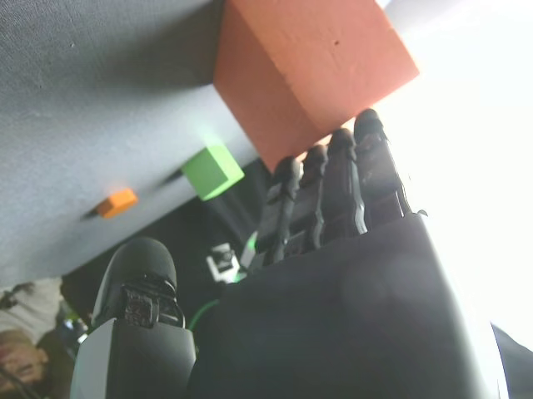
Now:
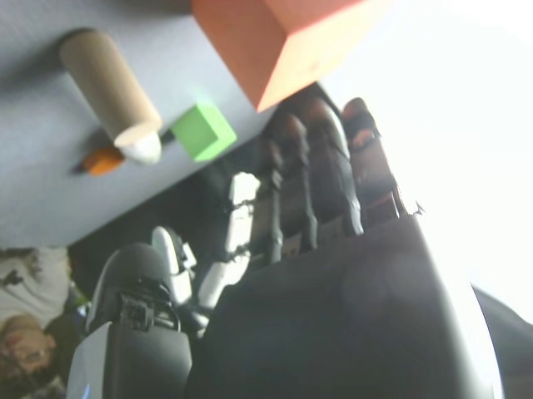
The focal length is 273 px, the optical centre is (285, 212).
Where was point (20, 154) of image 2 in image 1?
[41, 211]
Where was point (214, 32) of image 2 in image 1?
[235, 104]
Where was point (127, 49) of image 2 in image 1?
[150, 118]
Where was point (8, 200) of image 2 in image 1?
[23, 249]
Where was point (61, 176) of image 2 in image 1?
[74, 222]
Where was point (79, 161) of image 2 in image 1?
[92, 208]
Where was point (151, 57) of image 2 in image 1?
[171, 119]
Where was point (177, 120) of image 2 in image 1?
[188, 161]
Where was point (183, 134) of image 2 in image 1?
[192, 173]
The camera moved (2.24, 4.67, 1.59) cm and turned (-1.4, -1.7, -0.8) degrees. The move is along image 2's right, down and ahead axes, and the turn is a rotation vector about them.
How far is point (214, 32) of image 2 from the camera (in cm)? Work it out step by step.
Match in image 1: (235, 104)
Lens distortion: small
Corrected for the turn = (235, 104) rotated by (1.4, 1.7, 0.8) degrees = (244, 96)
Parallax in y = 96 - 32 = 64 px
Pixels from centre = 96 - 212 = -116 px
Depth = (focal length * move down - pixels from centre * move ahead) / parallax = (273 * 4.67 - (-116) * 1.59) / 64 = (1274.91 - (-184.44)) / 64 = 1459.35 / 64 = 22.8 cm
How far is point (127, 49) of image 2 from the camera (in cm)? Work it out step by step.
Match in image 1: (150, 118)
Lens distortion: small
Corrected for the turn = (150, 118) rotated by (1.4, 1.7, 0.8) degrees = (160, 110)
Parallax in y = 110 - 49 = 61 px
Pixels from centre = 110 - 212 = -102 px
Depth = (focal length * move down - pixels from centre * move ahead) / parallax = (273 * 4.67 - (-102) * 1.59) / 61 = (1274.91 - (-162.18)) / 61 = 1437.09 / 61 = 23.6 cm
